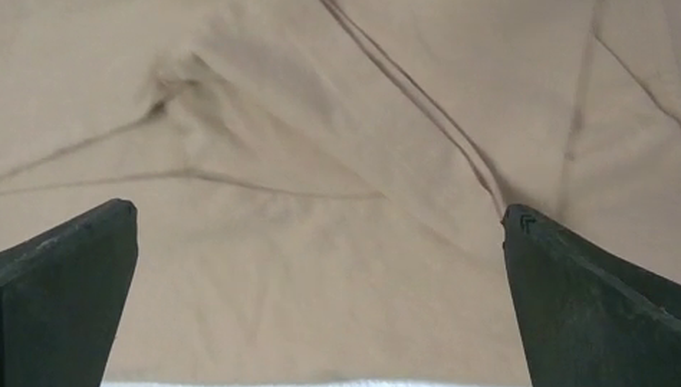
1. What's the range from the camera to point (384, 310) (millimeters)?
Close to 288 mm.
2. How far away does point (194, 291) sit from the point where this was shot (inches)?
It's 13.1 in away.
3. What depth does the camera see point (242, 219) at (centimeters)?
31.4 cm.
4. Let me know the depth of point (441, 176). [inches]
Point (441, 176) sits about 10.5 in away.
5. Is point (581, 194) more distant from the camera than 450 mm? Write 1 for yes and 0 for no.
0
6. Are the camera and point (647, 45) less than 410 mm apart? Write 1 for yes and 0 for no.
1
